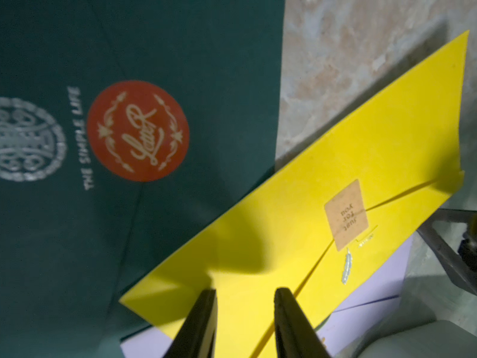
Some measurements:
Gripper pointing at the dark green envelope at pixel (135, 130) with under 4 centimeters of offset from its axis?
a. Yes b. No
b
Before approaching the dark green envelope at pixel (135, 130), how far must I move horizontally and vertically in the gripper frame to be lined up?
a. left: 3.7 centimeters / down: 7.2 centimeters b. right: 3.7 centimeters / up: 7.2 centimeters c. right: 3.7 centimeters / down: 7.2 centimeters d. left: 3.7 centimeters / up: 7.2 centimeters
d
